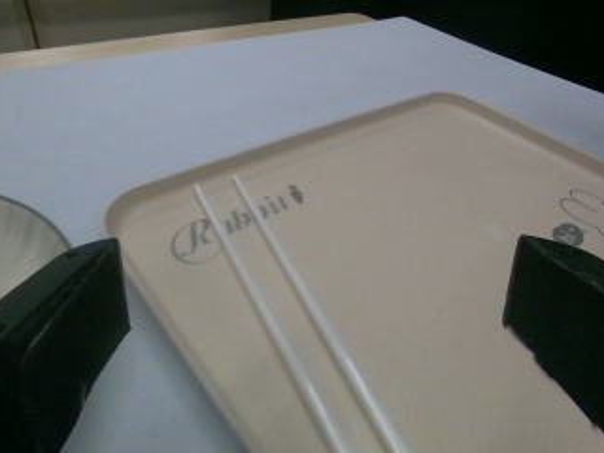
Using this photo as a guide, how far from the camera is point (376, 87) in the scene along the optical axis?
449 millimetres

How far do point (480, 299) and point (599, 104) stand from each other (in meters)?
0.404

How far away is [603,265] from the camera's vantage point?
0.259 ft

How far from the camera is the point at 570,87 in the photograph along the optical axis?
1.748ft

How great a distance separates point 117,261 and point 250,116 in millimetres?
294

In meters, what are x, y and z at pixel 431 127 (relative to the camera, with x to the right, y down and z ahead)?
(0.119, -0.092, 0.389)

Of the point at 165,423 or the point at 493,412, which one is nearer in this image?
the point at 165,423

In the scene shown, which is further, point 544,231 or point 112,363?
point 544,231

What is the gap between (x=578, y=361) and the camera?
0.076 m

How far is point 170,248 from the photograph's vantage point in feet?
0.745

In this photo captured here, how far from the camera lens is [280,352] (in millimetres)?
191

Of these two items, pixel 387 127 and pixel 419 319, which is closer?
pixel 419 319

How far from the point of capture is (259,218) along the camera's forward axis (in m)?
0.257

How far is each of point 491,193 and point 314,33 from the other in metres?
0.364

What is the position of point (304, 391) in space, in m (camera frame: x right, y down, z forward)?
(0.001, 0.072, 0.179)

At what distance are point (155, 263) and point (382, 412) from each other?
0.441 feet

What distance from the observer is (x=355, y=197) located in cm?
29.0
